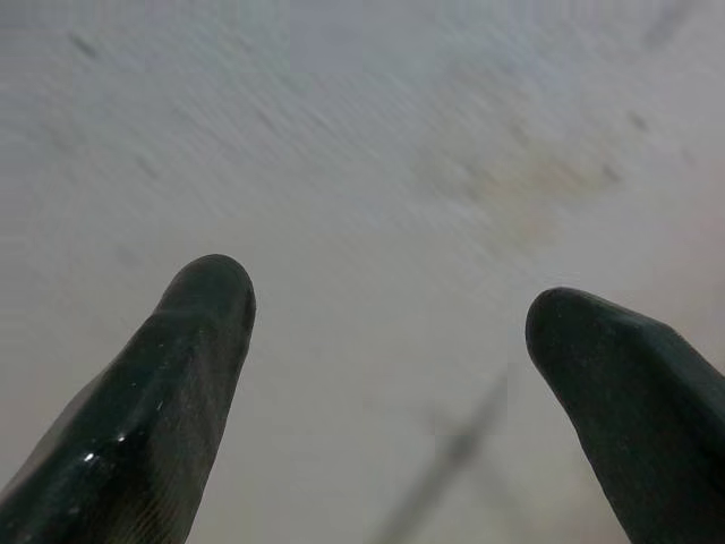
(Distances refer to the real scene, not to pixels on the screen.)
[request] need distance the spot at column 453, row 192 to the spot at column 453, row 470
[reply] About 7.7 in
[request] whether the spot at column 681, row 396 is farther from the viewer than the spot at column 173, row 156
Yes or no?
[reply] No
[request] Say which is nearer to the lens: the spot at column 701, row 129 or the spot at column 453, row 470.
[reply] The spot at column 701, row 129
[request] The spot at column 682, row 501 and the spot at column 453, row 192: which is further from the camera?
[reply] The spot at column 453, row 192
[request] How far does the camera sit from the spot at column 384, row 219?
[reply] About 6.9 in
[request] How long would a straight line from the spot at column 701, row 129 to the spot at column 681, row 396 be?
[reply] About 7.8 in
